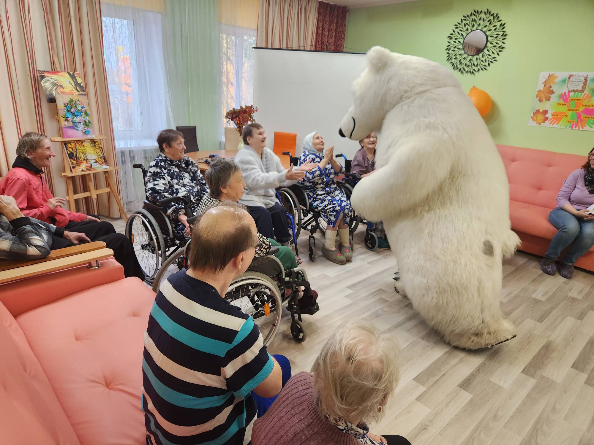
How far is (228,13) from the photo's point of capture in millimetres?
4254

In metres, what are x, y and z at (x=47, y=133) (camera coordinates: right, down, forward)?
(-2.33, -0.84, 3.27)

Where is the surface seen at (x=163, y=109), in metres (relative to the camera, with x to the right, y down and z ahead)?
(-1.58, -1.34, 4.14)

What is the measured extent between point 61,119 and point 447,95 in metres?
3.17

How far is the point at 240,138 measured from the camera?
4277 mm

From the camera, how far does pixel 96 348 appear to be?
1.28 m

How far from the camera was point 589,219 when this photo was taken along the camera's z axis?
113 inches

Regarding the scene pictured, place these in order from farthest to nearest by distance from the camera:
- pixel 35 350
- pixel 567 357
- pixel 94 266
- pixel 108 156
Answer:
pixel 108 156 > pixel 567 357 > pixel 94 266 > pixel 35 350

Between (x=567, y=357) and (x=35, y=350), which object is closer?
(x=35, y=350)

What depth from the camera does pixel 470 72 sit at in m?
3.94

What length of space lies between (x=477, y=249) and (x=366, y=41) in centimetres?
415

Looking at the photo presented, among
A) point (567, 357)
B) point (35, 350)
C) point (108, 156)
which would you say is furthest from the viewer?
point (108, 156)

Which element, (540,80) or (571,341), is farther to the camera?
(540,80)

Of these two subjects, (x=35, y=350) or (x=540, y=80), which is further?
(x=540, y=80)

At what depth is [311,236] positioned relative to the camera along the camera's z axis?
3.09 m

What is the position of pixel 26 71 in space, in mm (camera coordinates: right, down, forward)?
(-2359, -1316, 3055)

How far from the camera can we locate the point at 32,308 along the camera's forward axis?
147cm

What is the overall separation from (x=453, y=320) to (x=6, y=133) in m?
3.72

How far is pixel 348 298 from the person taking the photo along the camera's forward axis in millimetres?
2463

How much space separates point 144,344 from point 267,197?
6.13ft

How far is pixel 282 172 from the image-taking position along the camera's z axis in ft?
8.84

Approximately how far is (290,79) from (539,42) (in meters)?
2.56

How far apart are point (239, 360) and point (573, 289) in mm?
3019
